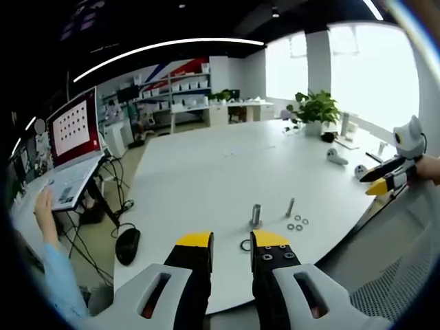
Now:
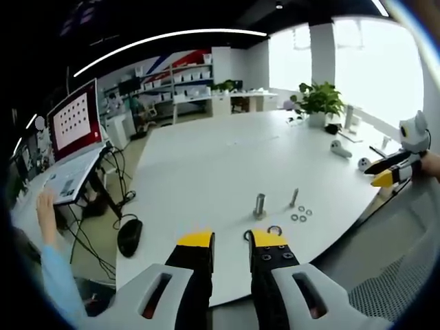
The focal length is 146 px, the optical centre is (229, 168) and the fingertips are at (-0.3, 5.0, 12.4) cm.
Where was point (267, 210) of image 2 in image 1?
[263, 220]
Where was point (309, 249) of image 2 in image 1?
[306, 257]
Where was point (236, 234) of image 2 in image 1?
[234, 243]
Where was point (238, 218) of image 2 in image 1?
[235, 227]
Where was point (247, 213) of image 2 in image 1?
[243, 223]
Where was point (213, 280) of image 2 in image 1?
[212, 280]
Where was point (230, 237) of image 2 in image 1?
[228, 246]
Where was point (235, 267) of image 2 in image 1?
[233, 275]
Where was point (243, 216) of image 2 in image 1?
[239, 225]
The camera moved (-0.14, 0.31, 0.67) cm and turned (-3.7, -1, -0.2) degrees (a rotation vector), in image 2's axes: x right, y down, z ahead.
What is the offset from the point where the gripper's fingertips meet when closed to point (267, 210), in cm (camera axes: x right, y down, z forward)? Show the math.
Same point in image 1: (263, 220)
Lens distortion: small
With the camera's turn undone = (263, 220) rotated by (3.7, 1, 0.2) degrees = (265, 210)
Disparity in x = 265 - 267 = -2 px, too small to triangulate
Estimated depth ≈ 35.8 cm
Right of the camera ≈ 9.9 cm
Down from the camera ≈ 10.8 cm
From the fingertips = (right, down, depth) - fingertips = (9.9, 10.8, 35.8) - (-0.3, 5.0, 12.4) = (10.2, 5.8, 23.4) cm
Is that point where the fingertips would close? no
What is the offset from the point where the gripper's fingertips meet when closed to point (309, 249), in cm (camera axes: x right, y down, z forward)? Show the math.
Same point in image 1: (306, 257)
Lens distortion: too large to triangulate
Estimated depth ≈ 24.6 cm
Right of the camera ≈ 17.5 cm
Down from the camera ≈ 17.8 cm
From the fingertips = (right, down, depth) - fingertips = (17.5, 17.8, 24.6) - (-0.3, 5.0, 12.4) = (17.8, 12.8, 12.2) cm
Is that point where the fingertips would close? no
